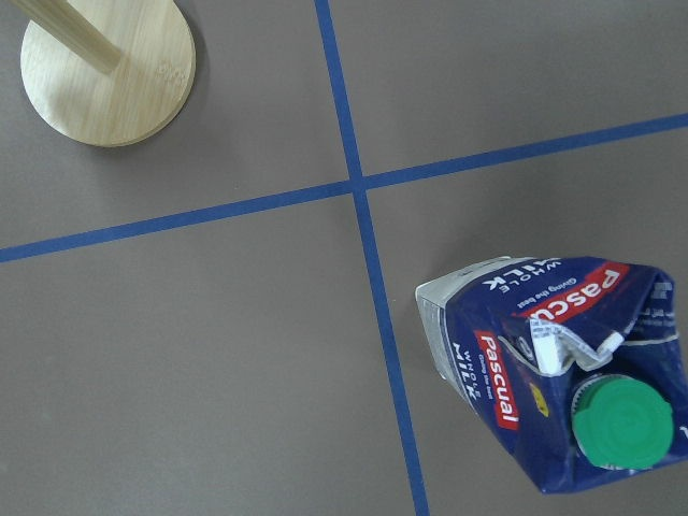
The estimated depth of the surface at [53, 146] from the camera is 14.6in.
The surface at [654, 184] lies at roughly 14.4in from the camera.
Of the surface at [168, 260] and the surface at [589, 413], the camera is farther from the surface at [168, 260].
